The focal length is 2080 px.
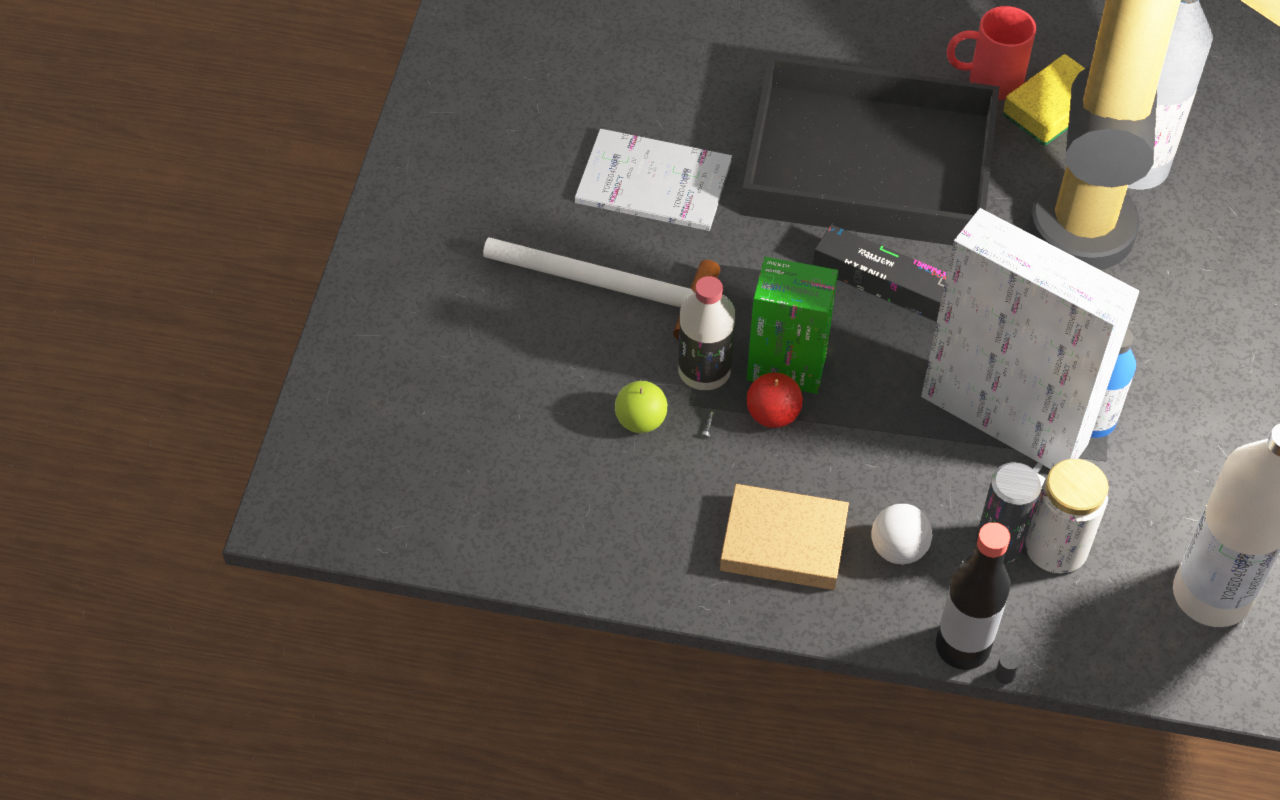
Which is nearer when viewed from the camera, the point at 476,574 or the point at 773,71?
the point at 476,574

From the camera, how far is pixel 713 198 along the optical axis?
2.60m

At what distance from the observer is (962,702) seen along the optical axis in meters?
2.98

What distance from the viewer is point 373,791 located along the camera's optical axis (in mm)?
2901

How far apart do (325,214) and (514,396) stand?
1159 millimetres

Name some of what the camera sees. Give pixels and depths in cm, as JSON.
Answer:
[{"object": "sponge", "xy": [1044, 101], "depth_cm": 266.5}, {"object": "can", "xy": [1012, 504], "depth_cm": 221.0}]

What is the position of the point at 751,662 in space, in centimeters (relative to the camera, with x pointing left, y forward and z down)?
(-16.2, 301.9, 38.1)

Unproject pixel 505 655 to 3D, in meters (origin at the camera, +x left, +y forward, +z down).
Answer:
(0.196, 3.023, 0.371)

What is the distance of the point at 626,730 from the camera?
2957 millimetres

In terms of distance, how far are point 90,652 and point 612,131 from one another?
3.616 ft

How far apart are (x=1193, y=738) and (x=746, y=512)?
38.90 inches

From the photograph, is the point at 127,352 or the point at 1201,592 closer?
the point at 1201,592

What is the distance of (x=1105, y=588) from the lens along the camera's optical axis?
7.546 ft

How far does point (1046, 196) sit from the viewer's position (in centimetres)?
257.6

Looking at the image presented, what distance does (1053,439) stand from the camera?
234.4cm

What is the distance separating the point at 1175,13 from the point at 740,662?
118.9 cm

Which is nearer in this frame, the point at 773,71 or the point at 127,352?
the point at 773,71

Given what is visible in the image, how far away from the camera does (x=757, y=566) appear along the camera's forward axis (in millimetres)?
2285
